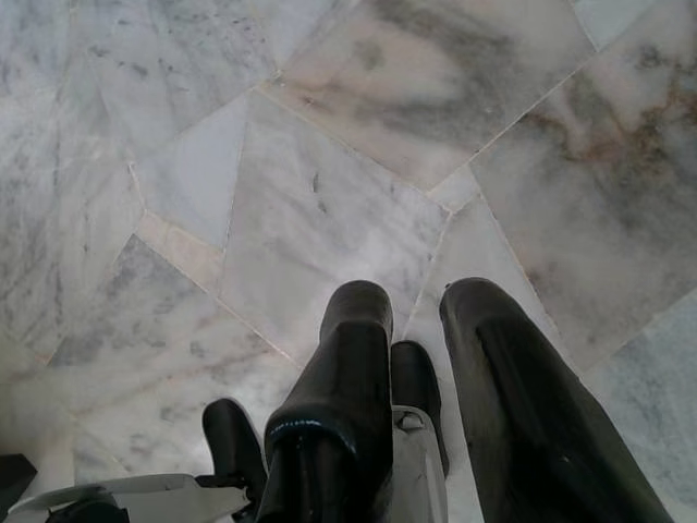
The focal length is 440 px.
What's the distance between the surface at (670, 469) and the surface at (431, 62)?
628 mm
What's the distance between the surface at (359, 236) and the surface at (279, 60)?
319 mm
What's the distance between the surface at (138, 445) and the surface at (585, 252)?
727 mm
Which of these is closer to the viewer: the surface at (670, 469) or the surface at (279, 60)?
the surface at (670, 469)
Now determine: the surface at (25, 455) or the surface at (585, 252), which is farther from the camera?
the surface at (25, 455)
